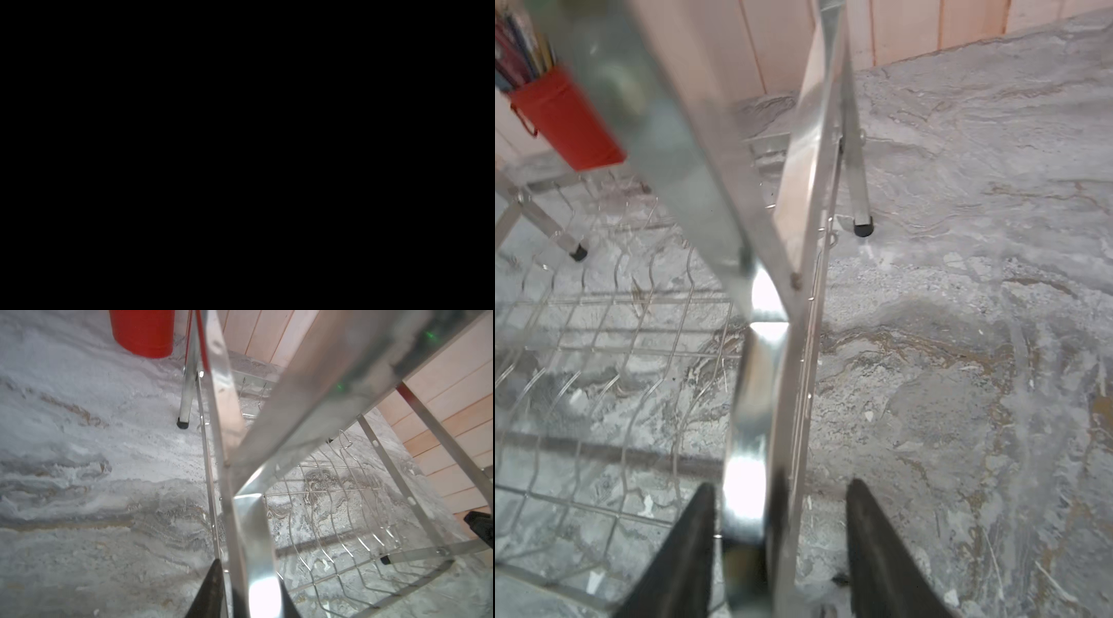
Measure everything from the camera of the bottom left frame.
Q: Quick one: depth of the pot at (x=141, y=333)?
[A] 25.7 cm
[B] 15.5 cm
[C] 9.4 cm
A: A
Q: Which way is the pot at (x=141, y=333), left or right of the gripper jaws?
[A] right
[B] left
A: B
